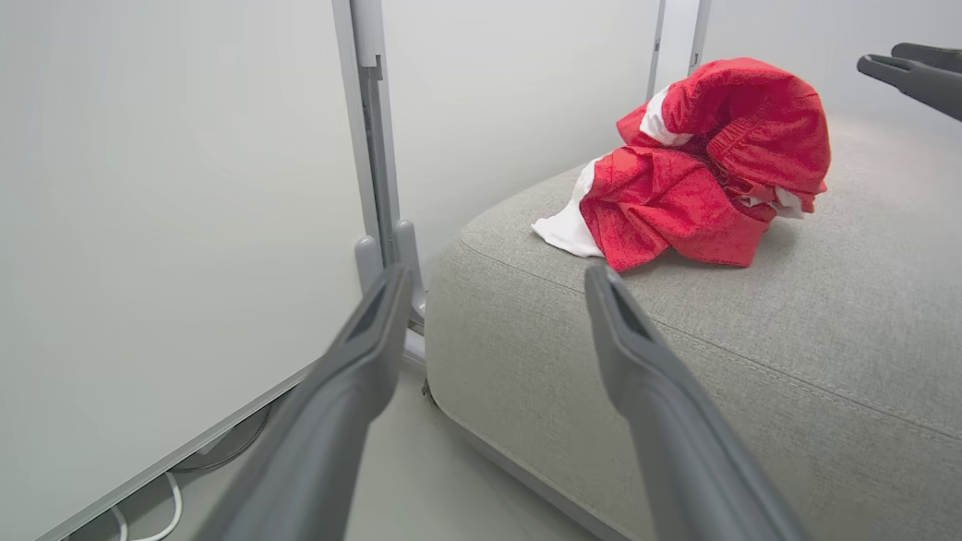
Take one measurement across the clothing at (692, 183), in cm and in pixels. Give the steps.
Real span: about 18.0 cm
Opposite edges: (632, 111), (754, 256)
Span in pixels = sqrt((754 - 632)^2 + (256 - 111)^2) = 189 px
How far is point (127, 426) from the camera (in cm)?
49.1
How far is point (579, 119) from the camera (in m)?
1.167
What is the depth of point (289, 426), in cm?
6.6
